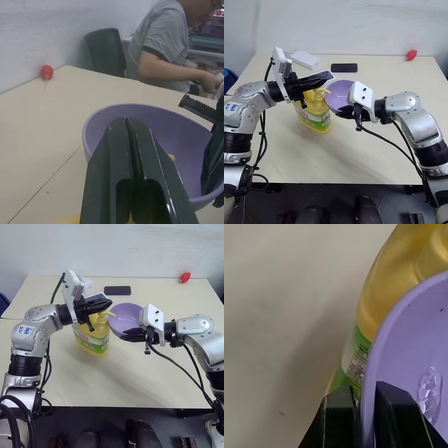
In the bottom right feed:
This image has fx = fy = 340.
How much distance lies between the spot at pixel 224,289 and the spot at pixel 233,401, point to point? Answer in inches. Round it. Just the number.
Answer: 4
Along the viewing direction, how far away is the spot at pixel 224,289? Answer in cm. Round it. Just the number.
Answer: 30
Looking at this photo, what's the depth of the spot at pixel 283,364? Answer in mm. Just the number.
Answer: 262
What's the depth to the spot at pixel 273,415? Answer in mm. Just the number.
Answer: 232
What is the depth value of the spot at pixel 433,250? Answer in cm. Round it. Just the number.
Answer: 13
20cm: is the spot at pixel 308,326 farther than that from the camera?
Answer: Yes
